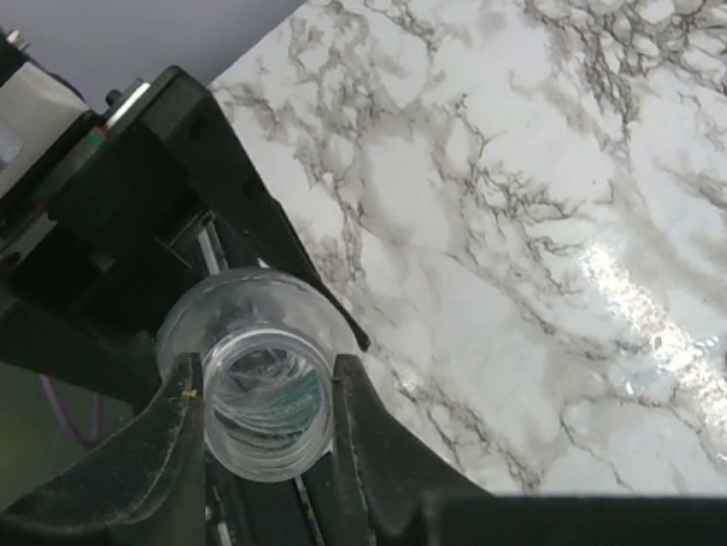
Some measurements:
the surface at column 658, row 44 depth estimate (inches)	19.1
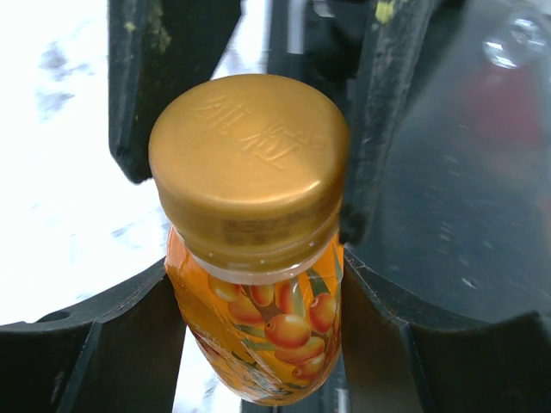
the surface at column 238, row 243 depth estimate (inches)	2.5
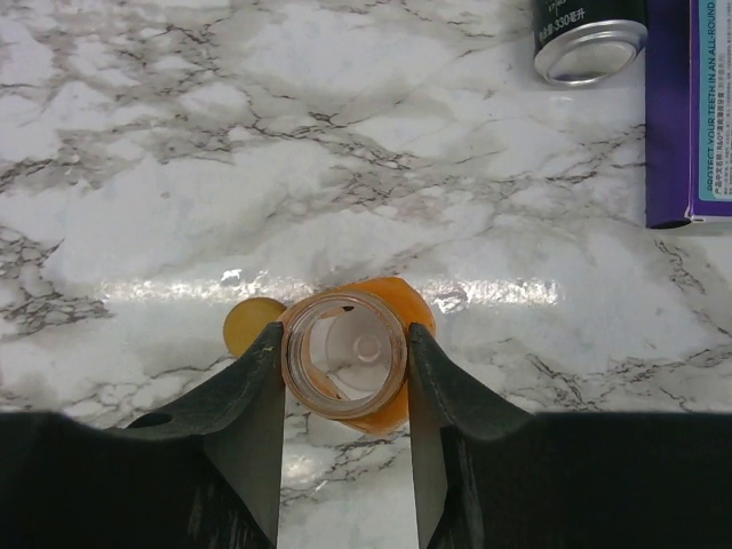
the surface at column 418, row 224 depth estimate (inches)	10.7
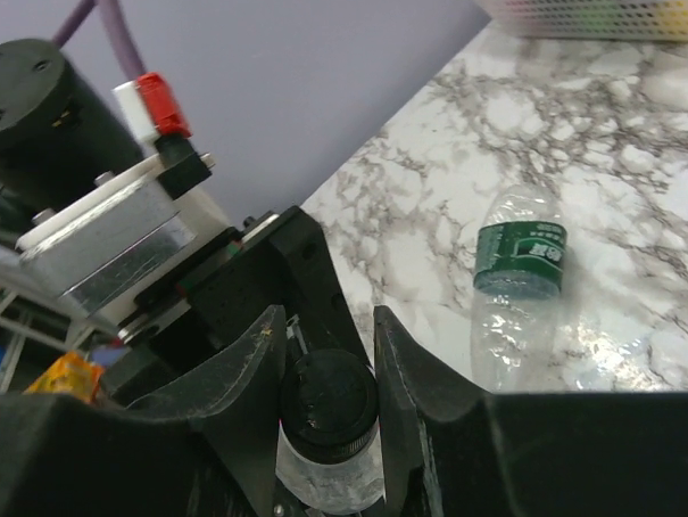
the surface at column 511, row 95 depth estimate (inches)	22.0
